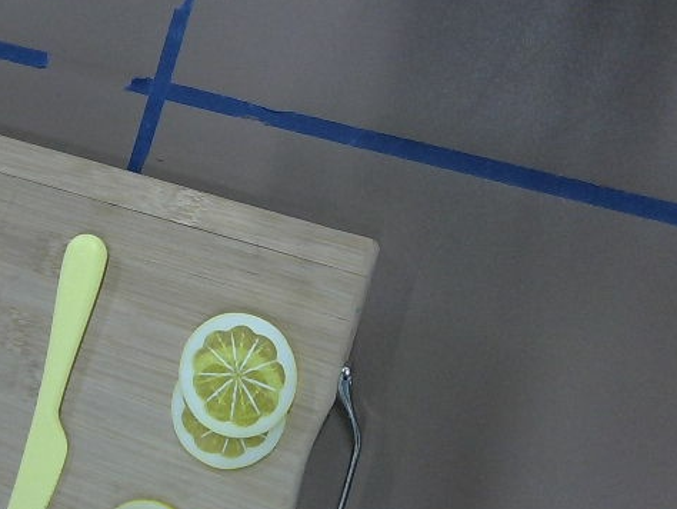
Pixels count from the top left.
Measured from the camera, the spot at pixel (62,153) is 346mm away.
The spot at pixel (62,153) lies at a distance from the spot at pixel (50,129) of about 29mm.
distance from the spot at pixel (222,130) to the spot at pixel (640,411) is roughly 247mm
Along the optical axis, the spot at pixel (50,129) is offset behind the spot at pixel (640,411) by 50mm.
